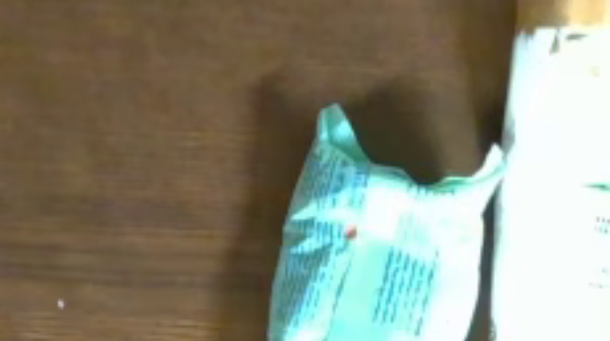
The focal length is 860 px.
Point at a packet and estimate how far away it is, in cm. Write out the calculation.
Position in the image: (376, 281)
Endpoints: (277, 266), (475, 300)
Size in the image = √((475 − 277)² + (300 − 266)²) = 201 px
Real size ≈ 7.3 cm
Distance from the camera = focal length × real size ÷ size in the image = 860 × 7.3 ÷ 201 = 31.2 cm
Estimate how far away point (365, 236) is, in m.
0.314
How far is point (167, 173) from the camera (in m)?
0.340
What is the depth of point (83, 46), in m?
0.342
